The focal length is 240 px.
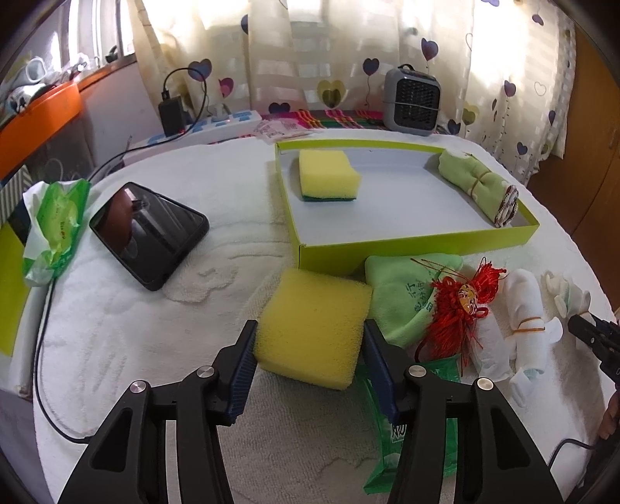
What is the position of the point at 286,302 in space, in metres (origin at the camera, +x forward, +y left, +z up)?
(0.121, 0.012, -0.020)

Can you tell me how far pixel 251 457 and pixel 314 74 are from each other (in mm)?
564

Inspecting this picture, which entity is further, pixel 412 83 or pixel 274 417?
pixel 412 83

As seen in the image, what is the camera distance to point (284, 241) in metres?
0.186

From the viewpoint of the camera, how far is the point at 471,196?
233 millimetres

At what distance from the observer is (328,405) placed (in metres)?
0.114

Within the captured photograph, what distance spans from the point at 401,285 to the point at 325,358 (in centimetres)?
6.2

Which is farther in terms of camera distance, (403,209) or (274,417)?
(403,209)

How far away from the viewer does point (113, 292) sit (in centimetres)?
14.7

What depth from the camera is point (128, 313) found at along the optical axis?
0.138m

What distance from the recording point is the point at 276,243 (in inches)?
7.24

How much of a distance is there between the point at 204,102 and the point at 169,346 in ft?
1.415

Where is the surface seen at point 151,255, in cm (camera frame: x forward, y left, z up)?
(15.9, 12.5, 0.6)

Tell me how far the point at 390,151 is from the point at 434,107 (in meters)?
0.241

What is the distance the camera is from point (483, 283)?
0.145 metres

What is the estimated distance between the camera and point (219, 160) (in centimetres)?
26.7

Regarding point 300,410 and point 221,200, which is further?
point 221,200

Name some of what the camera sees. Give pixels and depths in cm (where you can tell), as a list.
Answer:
- black phone (149, 229): 17.4 cm
- green tissue pack (58, 225)
- power strip (217, 124): 33.5 cm
- yellow sponge (314, 326): 11.1 cm
- lime-green tray (419, 244): 14.6 cm
- grey fan (413, 99): 33.3 cm
